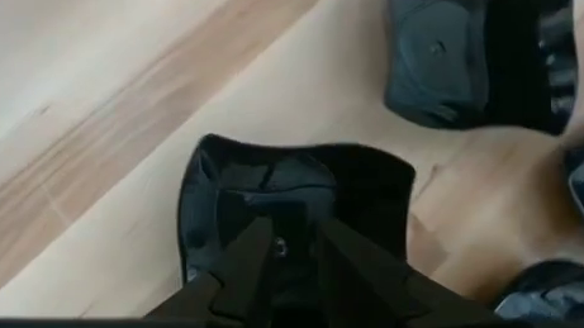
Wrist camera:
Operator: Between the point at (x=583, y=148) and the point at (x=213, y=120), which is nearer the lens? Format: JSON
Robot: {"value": "point at (x=213, y=120)"}
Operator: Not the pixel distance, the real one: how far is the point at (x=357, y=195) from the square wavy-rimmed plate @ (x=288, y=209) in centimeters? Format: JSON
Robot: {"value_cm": 2.5}
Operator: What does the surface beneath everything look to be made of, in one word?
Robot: Wood
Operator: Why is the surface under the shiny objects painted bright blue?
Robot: It isn't blue; it's pale brown.
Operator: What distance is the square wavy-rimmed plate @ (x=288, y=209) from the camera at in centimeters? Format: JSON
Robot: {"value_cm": 13.8}
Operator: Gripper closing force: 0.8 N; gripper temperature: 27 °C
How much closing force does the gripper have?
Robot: 0.8 N
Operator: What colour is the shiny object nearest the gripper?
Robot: It is black.
